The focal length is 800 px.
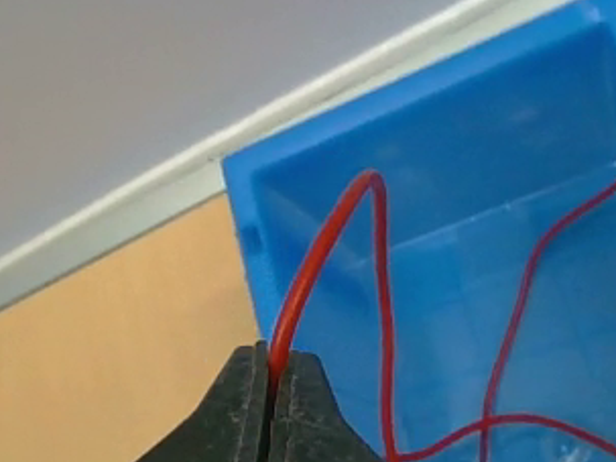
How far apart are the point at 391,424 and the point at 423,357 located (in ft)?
0.123

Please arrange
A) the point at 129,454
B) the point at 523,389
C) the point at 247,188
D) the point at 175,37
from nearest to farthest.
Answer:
the point at 247,188 → the point at 523,389 → the point at 175,37 → the point at 129,454

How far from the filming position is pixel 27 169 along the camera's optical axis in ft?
1.400

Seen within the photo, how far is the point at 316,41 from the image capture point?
0.414 m

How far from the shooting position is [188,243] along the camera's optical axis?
438mm

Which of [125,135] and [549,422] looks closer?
[549,422]

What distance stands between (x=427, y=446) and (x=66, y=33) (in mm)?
240

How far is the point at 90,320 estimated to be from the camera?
0.446m

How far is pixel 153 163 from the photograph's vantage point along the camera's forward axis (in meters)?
0.458

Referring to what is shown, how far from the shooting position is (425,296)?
36.6cm

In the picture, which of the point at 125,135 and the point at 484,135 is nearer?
the point at 484,135

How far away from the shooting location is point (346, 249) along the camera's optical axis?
35.0 centimetres

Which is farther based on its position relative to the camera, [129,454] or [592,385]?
[129,454]

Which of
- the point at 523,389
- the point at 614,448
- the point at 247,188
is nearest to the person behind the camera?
the point at 247,188

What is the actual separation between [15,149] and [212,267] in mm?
117

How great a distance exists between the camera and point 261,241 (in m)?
0.283

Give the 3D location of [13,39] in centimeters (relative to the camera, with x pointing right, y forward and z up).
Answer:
(-12.7, 34.6, 8.2)

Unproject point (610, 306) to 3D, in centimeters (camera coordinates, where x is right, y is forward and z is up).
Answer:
(12.8, 33.5, -3.2)

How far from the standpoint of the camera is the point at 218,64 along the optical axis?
40.3cm

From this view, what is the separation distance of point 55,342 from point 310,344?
224 mm

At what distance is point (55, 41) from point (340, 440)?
30.4cm

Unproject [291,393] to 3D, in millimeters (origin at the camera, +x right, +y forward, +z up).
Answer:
(-2, 114, -24)
